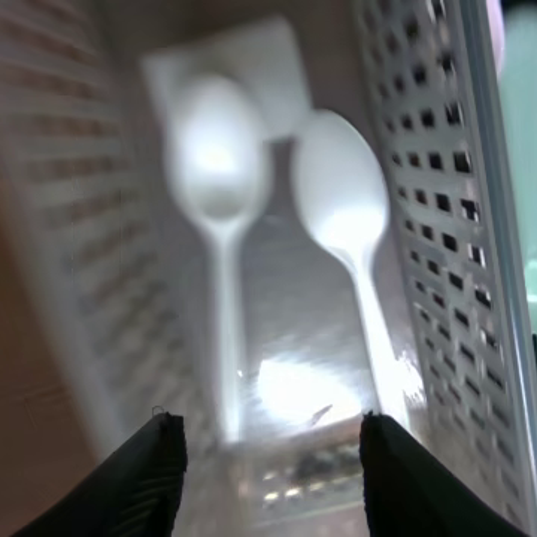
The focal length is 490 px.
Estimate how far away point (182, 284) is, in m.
0.222
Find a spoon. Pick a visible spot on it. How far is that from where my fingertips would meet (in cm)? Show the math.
Where the fingertips would meet: pixel (261, 441), depth: about 9.5 cm
Spoon: pixel (218, 149), depth: about 20.7 cm
Forward = object depth - fingertip depth = 20.7 - 9.5 = 11.2 cm
Right of the fingertips: about -2.0 cm
Down from the fingertips: about -8.5 cm
Distance = sqrt(forward^2 + right^2 + down^2) = sqrt(11.2^2 + (-2.0)^2 + (-8.5)^2) = 14.2 cm
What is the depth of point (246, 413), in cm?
23.9
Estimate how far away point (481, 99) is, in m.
0.119
